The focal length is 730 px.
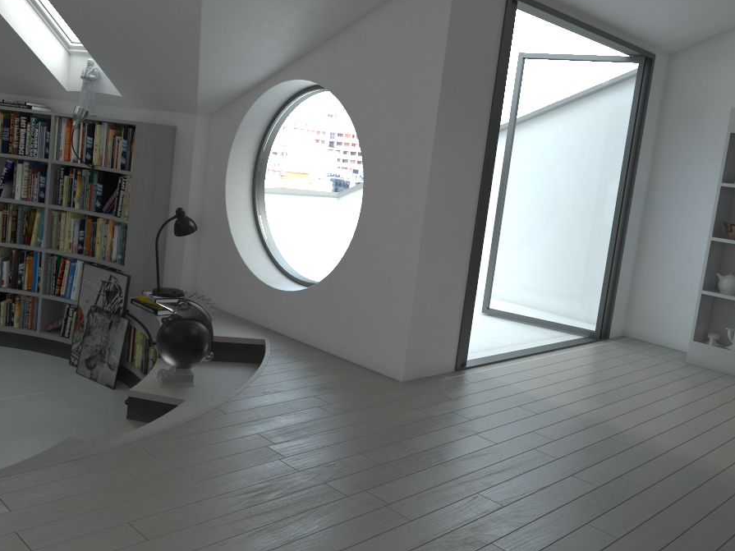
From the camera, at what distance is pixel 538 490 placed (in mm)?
3128

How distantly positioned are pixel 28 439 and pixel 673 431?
3.84 meters

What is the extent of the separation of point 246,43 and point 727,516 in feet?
12.0

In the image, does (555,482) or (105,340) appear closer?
(555,482)

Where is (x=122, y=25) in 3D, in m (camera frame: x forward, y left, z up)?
(4.76, 1.64, 1.68)

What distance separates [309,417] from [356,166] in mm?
30867

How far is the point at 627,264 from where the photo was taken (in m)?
6.36

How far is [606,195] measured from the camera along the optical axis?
26.8 metres

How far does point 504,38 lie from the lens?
443 cm

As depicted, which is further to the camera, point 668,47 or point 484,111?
point 668,47

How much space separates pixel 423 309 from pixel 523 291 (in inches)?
939

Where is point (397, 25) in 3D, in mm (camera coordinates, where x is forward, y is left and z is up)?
(4299, -182, 1494)

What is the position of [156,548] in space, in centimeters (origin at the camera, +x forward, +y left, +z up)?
(233, 67, -86)

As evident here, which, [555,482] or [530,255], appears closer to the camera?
[555,482]

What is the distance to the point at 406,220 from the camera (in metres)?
4.31

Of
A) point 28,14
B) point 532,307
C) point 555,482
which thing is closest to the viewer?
point 555,482

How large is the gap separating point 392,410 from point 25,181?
4048 mm

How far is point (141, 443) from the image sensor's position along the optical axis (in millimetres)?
3065

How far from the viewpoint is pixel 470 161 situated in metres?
4.45

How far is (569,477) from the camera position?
330 centimetres

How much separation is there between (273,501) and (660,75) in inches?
200

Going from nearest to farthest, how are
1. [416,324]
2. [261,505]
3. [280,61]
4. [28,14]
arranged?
[261,505] < [416,324] < [280,61] < [28,14]

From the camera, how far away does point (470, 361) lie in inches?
196
